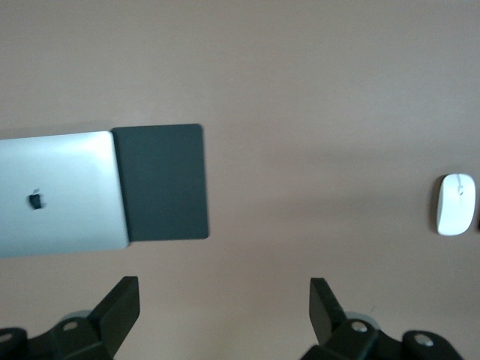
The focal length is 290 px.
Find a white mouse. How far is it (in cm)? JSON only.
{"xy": [455, 210], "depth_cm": 51.2}
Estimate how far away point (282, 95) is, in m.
0.495
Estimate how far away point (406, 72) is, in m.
0.492
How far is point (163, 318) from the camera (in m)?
0.560
